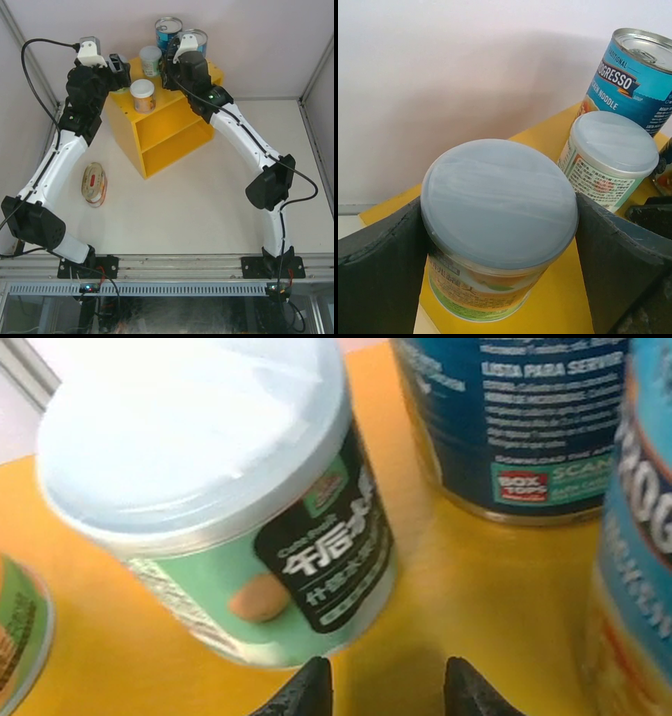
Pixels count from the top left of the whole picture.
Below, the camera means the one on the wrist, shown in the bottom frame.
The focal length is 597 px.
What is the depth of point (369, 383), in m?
0.22
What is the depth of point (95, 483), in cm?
11.3
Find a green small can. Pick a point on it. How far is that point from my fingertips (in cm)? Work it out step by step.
Where the fingertips would meet: at (385, 669), depth ≈ 14.9 cm
Green small can: at (221, 479), depth ≈ 10.8 cm
Forward = object depth - fingertip depth = 10.8 - 14.9 = -4.1 cm
Right of the fingertips ≈ -2.9 cm
Down from the fingertips ≈ -3.9 cm
Straight-line distance = sqrt(forward^2 + right^2 + down^2) = sqrt((-4.1)^2 + (-2.9)^2 + (-3.9)^2) = 6.4 cm
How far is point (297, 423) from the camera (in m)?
0.11
